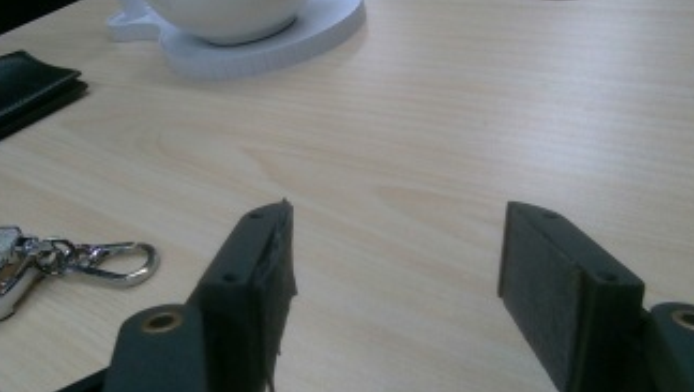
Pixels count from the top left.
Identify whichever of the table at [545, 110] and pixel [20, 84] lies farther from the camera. pixel [20, 84]
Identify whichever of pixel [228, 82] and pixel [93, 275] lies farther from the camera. pixel [228, 82]
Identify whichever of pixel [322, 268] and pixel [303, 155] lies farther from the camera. pixel [303, 155]
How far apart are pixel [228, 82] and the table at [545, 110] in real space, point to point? 21.4cm
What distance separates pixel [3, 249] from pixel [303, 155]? 14.5cm
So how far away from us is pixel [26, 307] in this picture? 21.2cm
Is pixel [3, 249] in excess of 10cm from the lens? yes
